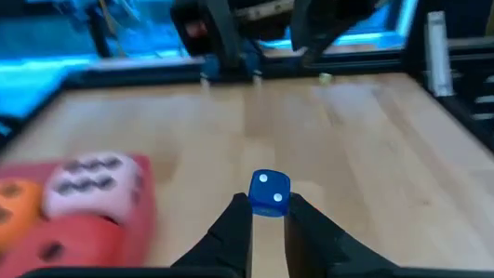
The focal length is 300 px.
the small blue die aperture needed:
1.3 centimeters
